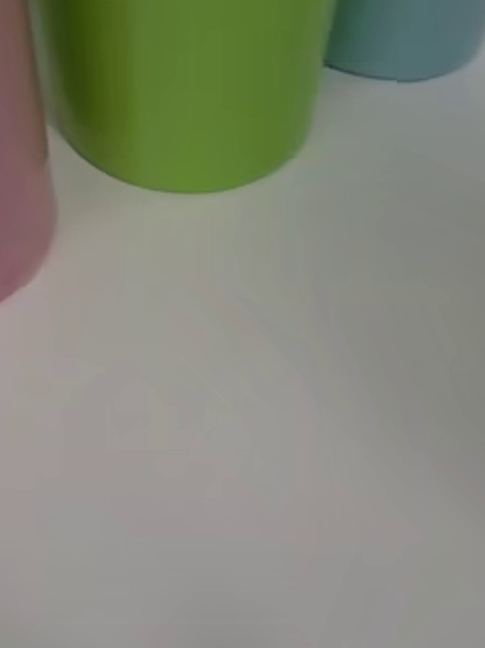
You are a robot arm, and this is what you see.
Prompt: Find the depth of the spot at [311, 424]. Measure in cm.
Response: 36.0 cm

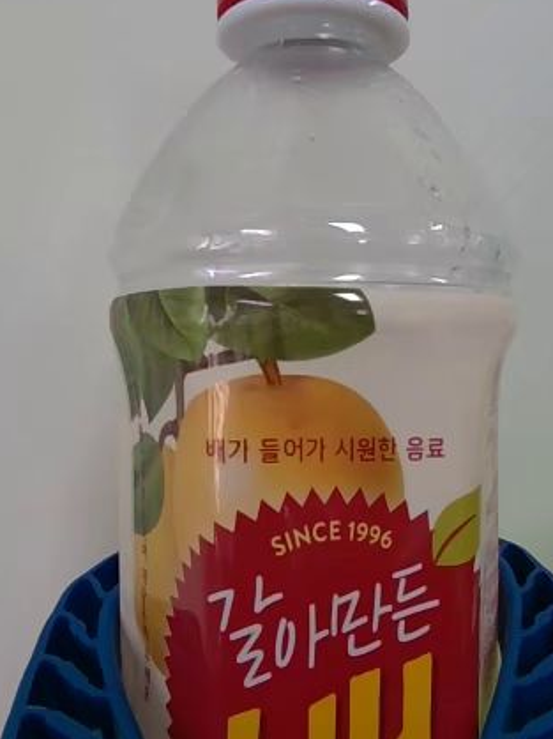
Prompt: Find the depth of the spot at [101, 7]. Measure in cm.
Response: 26.5 cm

